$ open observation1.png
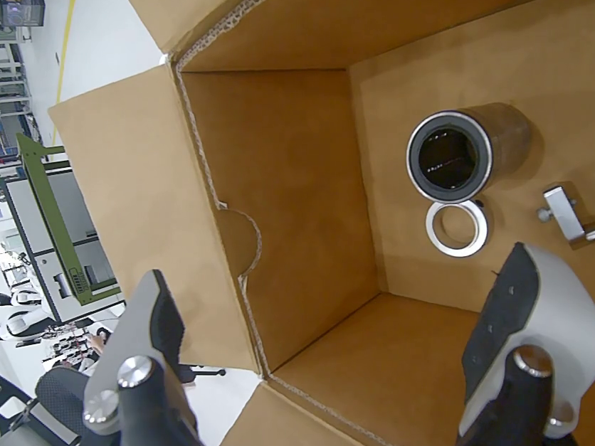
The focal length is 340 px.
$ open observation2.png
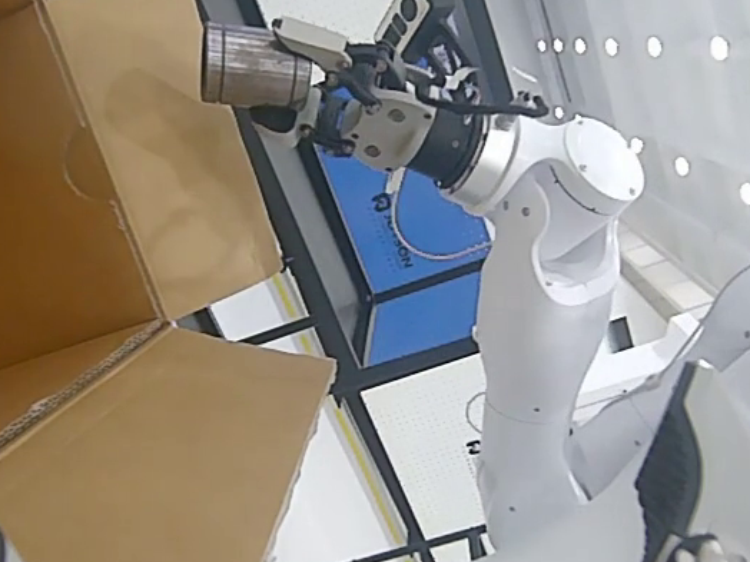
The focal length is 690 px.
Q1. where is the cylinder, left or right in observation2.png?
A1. left

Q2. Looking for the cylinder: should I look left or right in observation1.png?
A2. right

